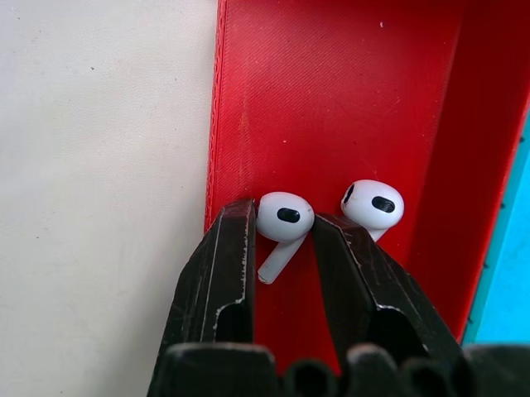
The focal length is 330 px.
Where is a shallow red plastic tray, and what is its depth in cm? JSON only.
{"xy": [403, 94], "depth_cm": 10.1}
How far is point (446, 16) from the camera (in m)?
0.095
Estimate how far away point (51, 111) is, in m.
0.098
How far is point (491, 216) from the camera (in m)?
0.081
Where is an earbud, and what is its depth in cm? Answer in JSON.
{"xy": [286, 217], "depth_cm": 9.1}
